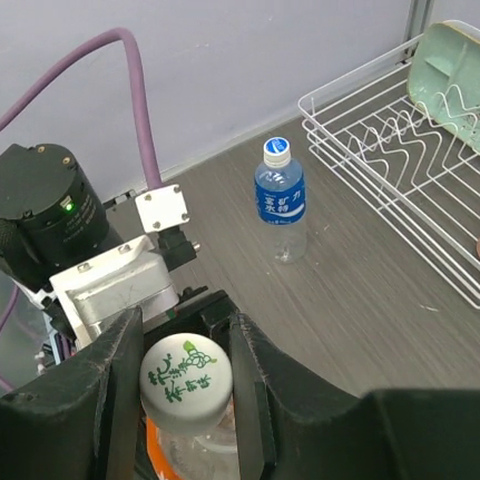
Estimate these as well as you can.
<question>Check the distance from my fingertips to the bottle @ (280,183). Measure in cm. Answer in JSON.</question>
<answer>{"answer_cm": 40.4}</answer>
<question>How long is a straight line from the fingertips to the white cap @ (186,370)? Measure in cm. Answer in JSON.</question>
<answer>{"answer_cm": 2.6}</answer>
